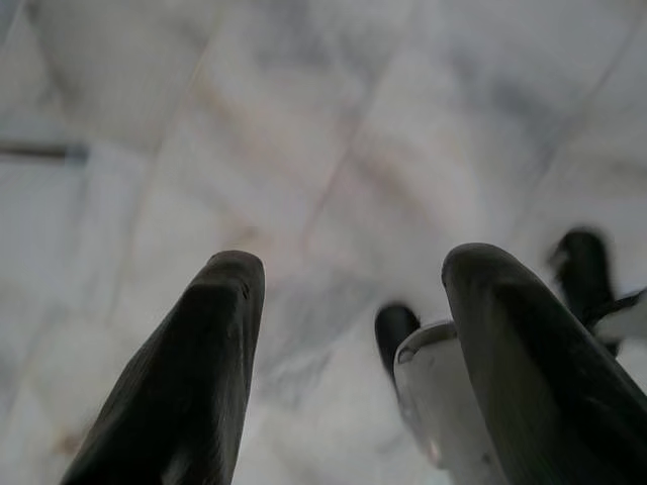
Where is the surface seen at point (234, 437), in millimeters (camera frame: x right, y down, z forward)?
(-18, 38, 79)

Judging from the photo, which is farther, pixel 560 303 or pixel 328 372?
pixel 328 372

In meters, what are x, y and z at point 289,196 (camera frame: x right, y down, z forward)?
(-0.055, -0.070, 0.623)

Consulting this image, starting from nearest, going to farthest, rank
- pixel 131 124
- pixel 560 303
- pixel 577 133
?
pixel 560 303 → pixel 577 133 → pixel 131 124

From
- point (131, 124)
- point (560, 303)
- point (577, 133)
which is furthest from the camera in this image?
point (131, 124)

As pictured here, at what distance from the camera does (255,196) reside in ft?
2.055

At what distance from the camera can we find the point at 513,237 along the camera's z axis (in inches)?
23.76

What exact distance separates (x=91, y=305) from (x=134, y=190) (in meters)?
0.203

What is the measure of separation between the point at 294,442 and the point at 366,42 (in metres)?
0.621

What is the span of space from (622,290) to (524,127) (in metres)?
0.278

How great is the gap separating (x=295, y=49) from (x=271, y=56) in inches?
1.49

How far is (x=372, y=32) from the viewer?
23.72 inches

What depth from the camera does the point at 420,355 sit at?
0.909 ft

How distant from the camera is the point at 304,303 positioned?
0.630 metres

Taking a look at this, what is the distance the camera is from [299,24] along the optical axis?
1.999 feet

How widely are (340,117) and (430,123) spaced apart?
0.133 m

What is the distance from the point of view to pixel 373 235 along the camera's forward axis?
0.619 meters

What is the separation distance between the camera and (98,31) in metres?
0.719

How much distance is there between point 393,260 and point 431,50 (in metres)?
0.314

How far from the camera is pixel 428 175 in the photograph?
60.9cm

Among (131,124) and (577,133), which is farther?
(131,124)

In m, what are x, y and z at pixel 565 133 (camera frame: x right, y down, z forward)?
(0.346, -0.158, 0.589)
